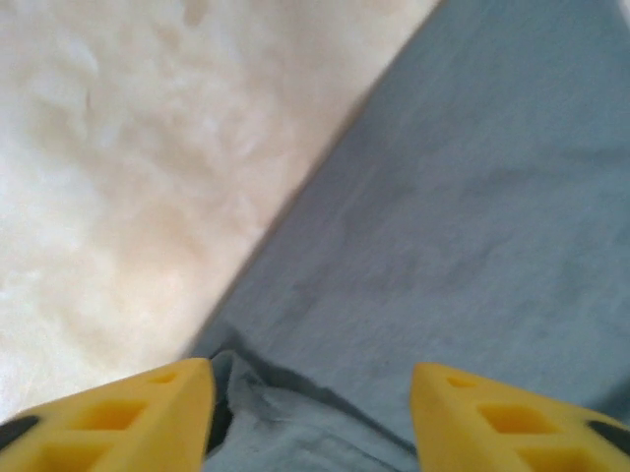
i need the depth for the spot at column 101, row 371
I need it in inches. 5.6 inches
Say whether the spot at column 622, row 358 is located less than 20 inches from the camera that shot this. Yes
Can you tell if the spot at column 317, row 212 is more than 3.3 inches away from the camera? Yes
